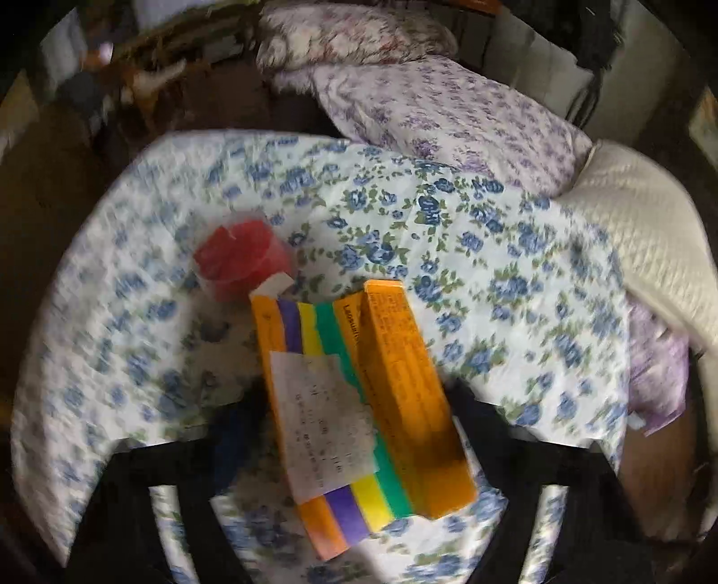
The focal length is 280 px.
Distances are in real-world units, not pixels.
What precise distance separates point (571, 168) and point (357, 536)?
847 mm

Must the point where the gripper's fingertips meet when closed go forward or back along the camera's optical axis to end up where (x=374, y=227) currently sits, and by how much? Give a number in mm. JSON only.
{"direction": "forward", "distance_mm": 30}

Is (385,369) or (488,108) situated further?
(488,108)

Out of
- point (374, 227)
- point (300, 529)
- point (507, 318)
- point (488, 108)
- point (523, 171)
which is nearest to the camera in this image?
point (300, 529)

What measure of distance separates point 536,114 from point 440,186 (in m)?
0.877

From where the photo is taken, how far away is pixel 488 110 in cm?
61.7

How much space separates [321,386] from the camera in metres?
0.103

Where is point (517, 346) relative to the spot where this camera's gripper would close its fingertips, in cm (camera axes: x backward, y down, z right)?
(0.0, -1.5, 8.2)

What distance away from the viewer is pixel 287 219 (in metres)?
0.161

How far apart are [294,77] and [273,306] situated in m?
1.043

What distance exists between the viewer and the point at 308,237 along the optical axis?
0.506ft

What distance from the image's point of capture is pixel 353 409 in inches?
4.01

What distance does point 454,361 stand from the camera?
4.98 inches

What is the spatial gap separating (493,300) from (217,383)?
5.93 inches

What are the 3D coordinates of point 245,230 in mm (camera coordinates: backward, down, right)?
(-122, -37, -56)

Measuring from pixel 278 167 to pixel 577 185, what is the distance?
0.591 meters

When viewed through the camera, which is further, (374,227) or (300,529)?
(374,227)

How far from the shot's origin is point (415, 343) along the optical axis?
11.0 centimetres

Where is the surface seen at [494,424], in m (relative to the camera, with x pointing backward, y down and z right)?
(-0.075, 0.038, 0.043)

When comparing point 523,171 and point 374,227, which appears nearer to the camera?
point 374,227

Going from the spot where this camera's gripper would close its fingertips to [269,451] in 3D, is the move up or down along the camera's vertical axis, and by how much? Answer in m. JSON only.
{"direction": "down", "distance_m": 0.028}

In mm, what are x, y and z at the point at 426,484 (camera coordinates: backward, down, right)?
(-74, 57, 22)

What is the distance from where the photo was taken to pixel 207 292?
0.118 metres

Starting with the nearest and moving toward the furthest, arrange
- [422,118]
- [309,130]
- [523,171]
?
[523,171], [422,118], [309,130]

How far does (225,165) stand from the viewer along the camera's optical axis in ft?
0.602

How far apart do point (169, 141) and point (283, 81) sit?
87.2 centimetres

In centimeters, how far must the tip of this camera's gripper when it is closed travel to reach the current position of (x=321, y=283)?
5.4
